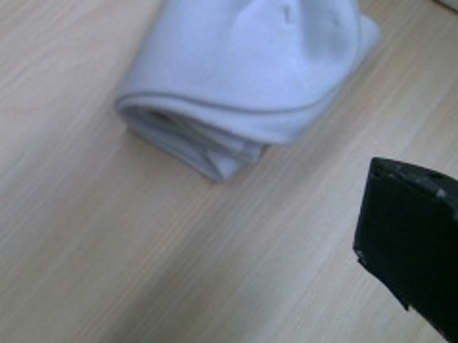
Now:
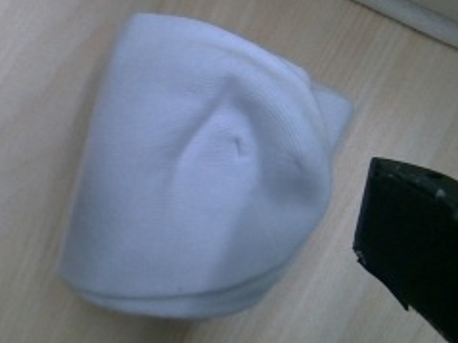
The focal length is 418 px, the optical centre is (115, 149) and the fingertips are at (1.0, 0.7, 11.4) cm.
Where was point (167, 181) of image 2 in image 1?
[229, 25]
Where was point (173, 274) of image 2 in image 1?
[220, 88]
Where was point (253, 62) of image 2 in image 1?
out of view
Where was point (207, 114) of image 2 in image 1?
out of view
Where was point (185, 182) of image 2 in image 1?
[242, 33]
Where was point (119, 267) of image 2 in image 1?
[178, 71]
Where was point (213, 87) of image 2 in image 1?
out of view
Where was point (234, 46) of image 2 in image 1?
out of view
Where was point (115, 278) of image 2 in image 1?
[173, 79]
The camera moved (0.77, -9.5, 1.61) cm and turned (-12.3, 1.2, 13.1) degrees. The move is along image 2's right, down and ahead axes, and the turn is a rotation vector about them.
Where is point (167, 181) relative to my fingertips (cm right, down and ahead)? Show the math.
In image 1: (229, 25)
Lens distortion: small
With the camera's turn undone = (229, 25) rotated by (12.3, -1.2, -13.1) degrees = (186, -104)
Shift in y = -104 − 181 = -285 px
Pixels from centre = -104 − 149 = -253 px
Depth = (focal length × move down − pixels from centre × move ahead) ÷ shift = (418 × (-9.5) − (-253) × 1.61) ÷ (-285) = (-3971 − (-407.33)) ÷ (-285) = -3563.67 ÷ (-285) = 12.5 cm
Right of the camera = (x − centre x) × depth ÷ focal length = (167 − 115) × 12.5 ÷ 418 = 1.6 cm
Down from the camera = (y − centre y) × depth ÷ focal length = (181 − 149) × 12.5 ÷ 418 = 1.0 cm
From the fingertips = (right, down, depth) − fingertips = (1.6, 1.0, 12.5) − (1.0, 0.7, 11.4) = (0.6, 0.3, 1.1) cm
Is that point where the fingertips would close? maybe
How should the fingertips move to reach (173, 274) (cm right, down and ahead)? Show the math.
In image 1: (220, 88)
Lens distortion: small
With the camera's turn undone = (220, 88) rotated by (12.3, -1.2, -13.1) degrees = (189, -30)
Shift in y = -30 − 274 = -304 px
Pixels from centre = -30 − 149 = -179 px
Depth = (focal length × move down − pixels from centre × move ahead) ÷ shift = (418 × (-9.5) − (-179) × 1.61) ÷ (-304) = (-3971 − (-288.19)) ÷ (-304) = -3682.81 ÷ (-304) = 12.1 cm
Right of the camera = (x − centre x) × depth ÷ focal length = (173 − 115) × 12.1 ÷ 418 = 1.7 cm
Down from the camera = (y − centre y) × depth ÷ focal length = (274 − 149) × 12.1 ÷ 418 = 3.6 cm
From the fingertips = (right, down, depth) − fingertips = (1.7, 3.6, 12.1) − (1.0, 0.7, 11.4) = (0.7, 2.9, 0.7) cm
Is that point where the fingertips would close? no
